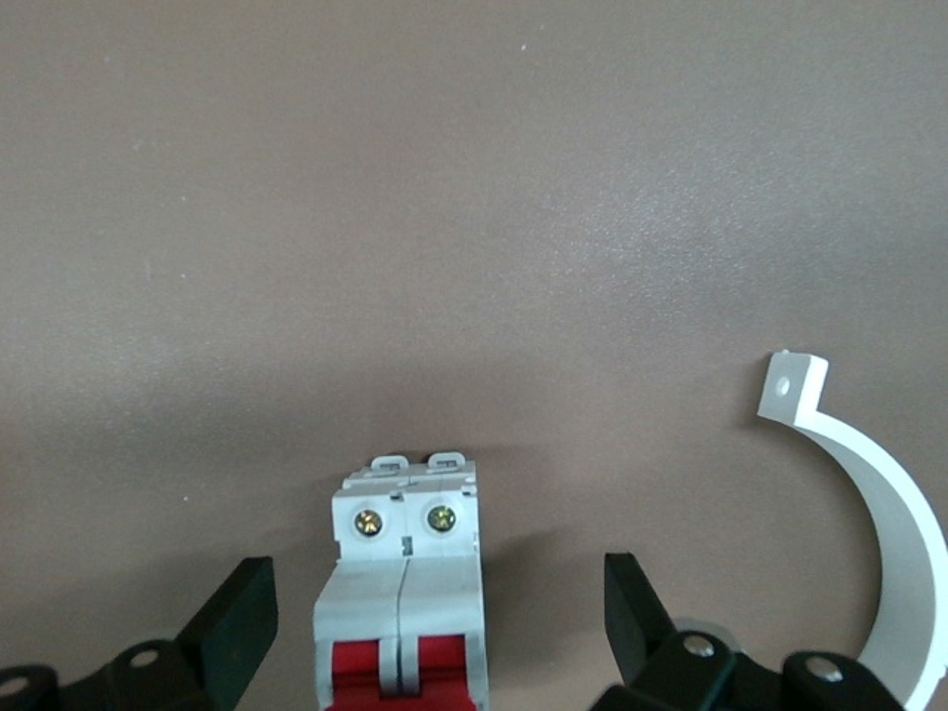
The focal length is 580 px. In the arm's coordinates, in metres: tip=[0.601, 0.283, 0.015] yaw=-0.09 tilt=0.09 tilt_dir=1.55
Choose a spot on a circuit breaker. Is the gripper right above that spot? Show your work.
Circuit breaker: at (402, 594)
Spot straight below the gripper: (439, 566)
Offset right in the image ≈ -0.006 m
Offset up in the image ≈ 0.010 m (as if seen from straight overhead; perspective puts the point's pixel below the landing spot)
Image right, in the arm's axes = (cos(yaw), sin(yaw)) = (cos(-0.09), sin(-0.09)) = (0.996, -0.090)
Image up, in the arm's axes = (-sin(yaw), cos(yaw)) = (0.090, 0.996)
Move = offset right × image right + offset up × image up = -0.006 × (0.996, -0.090) + 0.010 × (0.090, 0.996) = (-0.005, 0.011) m
Target = tip + move = (0.601, 0.283) + (-0.005, 0.011) = (0.596, 0.294) m
Length of the move = √((-0.005)² + 0.011²) = 0.012 m
Lined up (within 0.02 m)? 0.012 < 0.02, so yes
